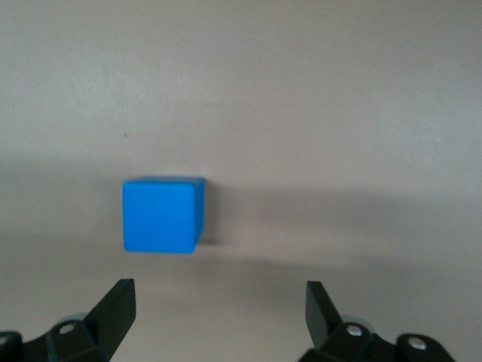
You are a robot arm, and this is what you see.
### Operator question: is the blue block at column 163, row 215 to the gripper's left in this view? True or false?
True

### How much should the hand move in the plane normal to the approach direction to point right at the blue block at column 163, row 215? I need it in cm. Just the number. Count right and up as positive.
[-4.3, 3.2]

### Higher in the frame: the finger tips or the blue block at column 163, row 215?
The blue block at column 163, row 215

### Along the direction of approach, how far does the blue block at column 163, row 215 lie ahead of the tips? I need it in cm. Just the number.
4.2

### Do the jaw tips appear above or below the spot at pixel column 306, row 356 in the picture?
Above

